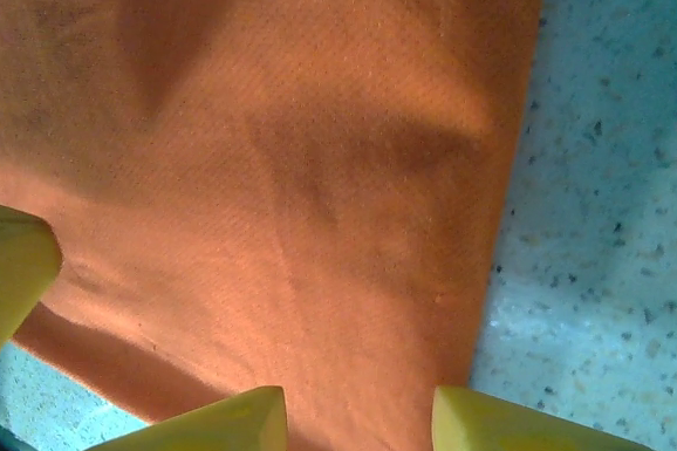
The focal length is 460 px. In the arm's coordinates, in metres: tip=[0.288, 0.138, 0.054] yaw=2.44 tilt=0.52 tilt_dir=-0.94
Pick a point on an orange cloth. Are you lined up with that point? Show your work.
Orange cloth: at (260, 143)
Going straight down, the gripper lands at: (427, 324)
Gap right in the picture: about -0.049 m
Gap up in the picture: about 0.047 m
Picture right, in the arm's axes = (cos(yaw), sin(yaw)) = (cos(2.44), sin(2.44)) = (-0.764, 0.645)
Picture up, in the arm's axes = (-sin(yaw), cos(yaw)) = (-0.645, -0.764)
Move = gap right * picture right + gap up * picture up = -0.049 * (-0.764, 0.645) + 0.047 * (-0.645, -0.764) = (0.007, -0.068) m
New position = tip + move = (0.288, 0.138) + (0.007, -0.068) = (0.295, 0.070) m
Distance to move = sqrt(0.007^2 + (-0.068)^2) = 0.068 m
Lined up (within 0.02 m)? 0.068 >= 0.02, so no
